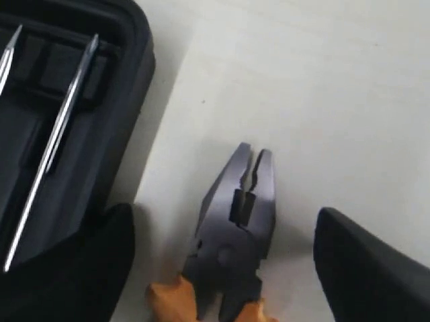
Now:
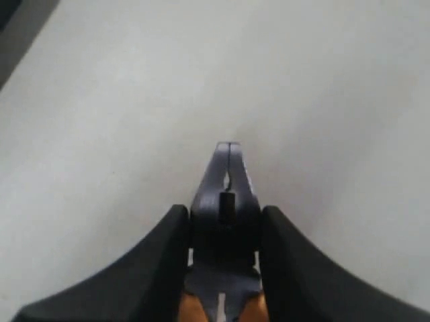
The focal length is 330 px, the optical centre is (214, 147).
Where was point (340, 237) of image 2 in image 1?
out of view
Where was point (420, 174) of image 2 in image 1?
out of view
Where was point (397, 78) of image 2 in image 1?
out of view
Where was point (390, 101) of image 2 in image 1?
out of view
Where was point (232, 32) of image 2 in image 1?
[310, 163]
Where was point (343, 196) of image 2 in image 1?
out of view
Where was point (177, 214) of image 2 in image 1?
on the gripper
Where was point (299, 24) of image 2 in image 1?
[374, 134]
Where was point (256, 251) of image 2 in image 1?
on the gripper
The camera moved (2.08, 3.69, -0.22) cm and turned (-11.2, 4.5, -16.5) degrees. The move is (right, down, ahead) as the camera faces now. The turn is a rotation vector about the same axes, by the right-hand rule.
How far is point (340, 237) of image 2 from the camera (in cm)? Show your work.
Same point in image 1: out of view, so can't triangulate
Depth by eye ≈ 15.0 cm
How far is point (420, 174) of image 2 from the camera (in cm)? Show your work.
Same point in image 1: out of view, so can't triangulate
Depth by eye ≈ 15.1 cm
